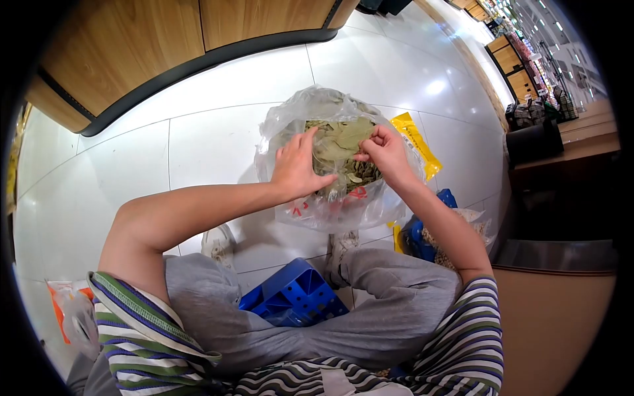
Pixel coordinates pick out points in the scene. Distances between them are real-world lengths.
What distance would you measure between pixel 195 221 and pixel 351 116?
1.343 ft

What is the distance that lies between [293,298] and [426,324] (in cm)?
37.6

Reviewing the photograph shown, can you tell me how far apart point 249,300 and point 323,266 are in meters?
0.291

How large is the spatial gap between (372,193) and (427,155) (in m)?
0.485

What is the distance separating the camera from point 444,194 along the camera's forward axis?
2.746 feet

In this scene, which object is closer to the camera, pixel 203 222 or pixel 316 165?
pixel 203 222

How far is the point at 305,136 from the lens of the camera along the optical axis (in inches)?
14.08

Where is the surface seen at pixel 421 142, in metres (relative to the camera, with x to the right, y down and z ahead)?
(0.500, -0.292, 0.852)

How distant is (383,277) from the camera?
1.367 feet

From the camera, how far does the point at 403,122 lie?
0.834 m

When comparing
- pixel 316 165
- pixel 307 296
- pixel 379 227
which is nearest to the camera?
pixel 316 165

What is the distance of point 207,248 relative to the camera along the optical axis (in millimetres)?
540

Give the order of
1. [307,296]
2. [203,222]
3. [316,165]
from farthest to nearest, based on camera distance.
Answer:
[307,296]
[316,165]
[203,222]

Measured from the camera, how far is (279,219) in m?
0.501

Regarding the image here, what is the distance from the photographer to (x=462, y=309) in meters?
0.222

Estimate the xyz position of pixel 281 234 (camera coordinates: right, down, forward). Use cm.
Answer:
(-11.7, 10.4, 66.1)

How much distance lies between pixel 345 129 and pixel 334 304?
0.507 metres

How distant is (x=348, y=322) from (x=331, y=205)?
0.973ft

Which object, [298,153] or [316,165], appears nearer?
[298,153]

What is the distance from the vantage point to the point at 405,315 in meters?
0.298

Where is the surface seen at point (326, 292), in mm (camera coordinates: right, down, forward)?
(29, 268, 561)

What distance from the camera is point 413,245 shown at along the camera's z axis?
2.510 feet
